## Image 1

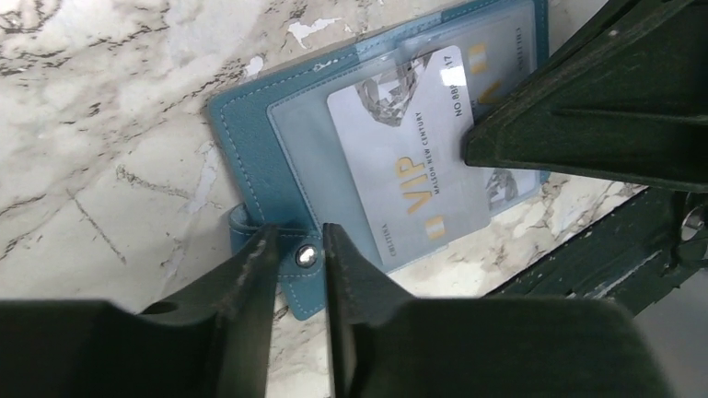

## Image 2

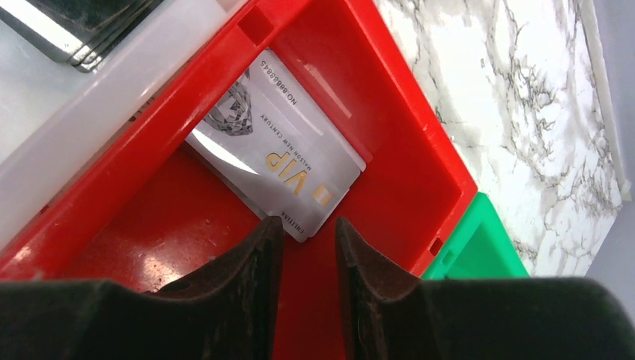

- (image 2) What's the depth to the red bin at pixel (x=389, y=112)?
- 13.3 centimeters
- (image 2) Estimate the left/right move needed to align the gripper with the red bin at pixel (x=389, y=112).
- right by 3.4 centimeters
